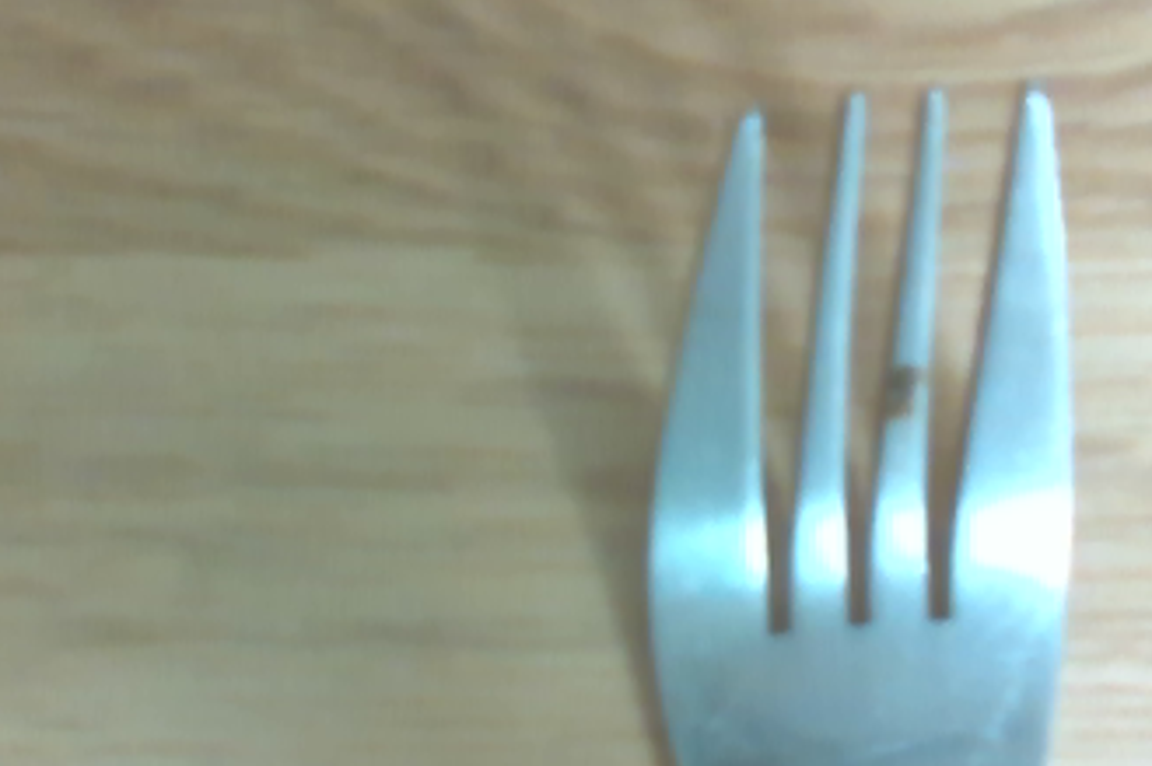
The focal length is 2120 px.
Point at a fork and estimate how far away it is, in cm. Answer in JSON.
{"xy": [863, 757], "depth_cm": 14.7}
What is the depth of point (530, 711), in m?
0.147
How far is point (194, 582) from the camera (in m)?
0.146
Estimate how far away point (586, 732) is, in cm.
14.7
